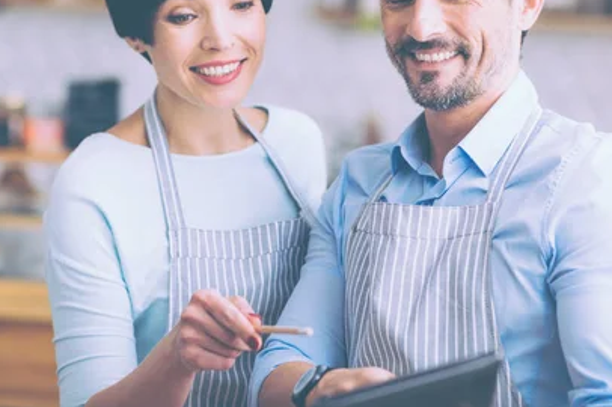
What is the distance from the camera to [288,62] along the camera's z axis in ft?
18.7

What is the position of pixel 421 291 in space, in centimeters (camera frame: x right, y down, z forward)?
(16, 12, 167)

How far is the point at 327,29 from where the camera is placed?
5.69 metres

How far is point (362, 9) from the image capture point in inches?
211

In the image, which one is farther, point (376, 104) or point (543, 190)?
point (376, 104)

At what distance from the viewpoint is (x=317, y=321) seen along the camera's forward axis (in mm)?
1799

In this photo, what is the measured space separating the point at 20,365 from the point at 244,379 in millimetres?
2398

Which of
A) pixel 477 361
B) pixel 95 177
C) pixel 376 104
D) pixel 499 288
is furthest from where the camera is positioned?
pixel 376 104

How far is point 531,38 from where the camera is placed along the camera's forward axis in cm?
554

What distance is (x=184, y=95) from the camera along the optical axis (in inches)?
77.0

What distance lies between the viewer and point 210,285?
1.96m

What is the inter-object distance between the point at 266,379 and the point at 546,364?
16.6 inches

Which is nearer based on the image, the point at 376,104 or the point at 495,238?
the point at 495,238

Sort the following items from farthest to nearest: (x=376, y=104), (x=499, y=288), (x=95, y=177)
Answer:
1. (x=376, y=104)
2. (x=95, y=177)
3. (x=499, y=288)

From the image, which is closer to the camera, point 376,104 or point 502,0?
point 502,0

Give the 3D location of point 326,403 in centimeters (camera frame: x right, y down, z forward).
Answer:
(2, 21, 124)

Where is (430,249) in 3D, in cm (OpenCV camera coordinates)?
(18, 7, 168)

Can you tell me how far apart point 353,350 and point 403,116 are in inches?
155

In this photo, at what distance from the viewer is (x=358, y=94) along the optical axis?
5682 mm

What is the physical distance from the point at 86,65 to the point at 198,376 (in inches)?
161

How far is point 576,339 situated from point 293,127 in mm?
880

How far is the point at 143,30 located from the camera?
1.94m

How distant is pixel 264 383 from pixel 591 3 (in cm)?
396
